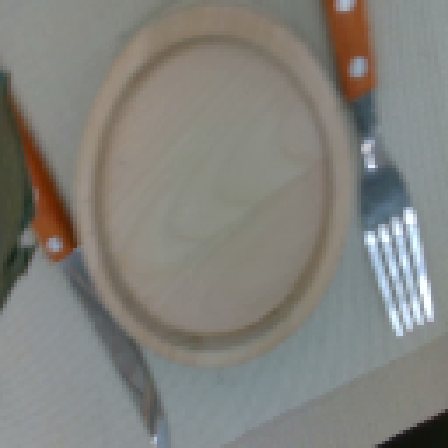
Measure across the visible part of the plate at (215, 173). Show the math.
Real span ≈ 12.7 cm
Edges: (78, 187), (351, 187)
Span in pixels = 351 - 78 = 273 px
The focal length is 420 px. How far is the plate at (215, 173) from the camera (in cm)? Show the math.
Depth = focal length * real span / span in pixels = 420 * 12.7 / 273 = 19.5 cm
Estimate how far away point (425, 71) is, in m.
0.20
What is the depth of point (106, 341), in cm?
24.2
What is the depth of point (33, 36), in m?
0.20
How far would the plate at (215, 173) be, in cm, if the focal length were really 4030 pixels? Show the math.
Depth = focal length * real span / span in pixels = 4030 * 12.7 / 273 = 187.5 cm
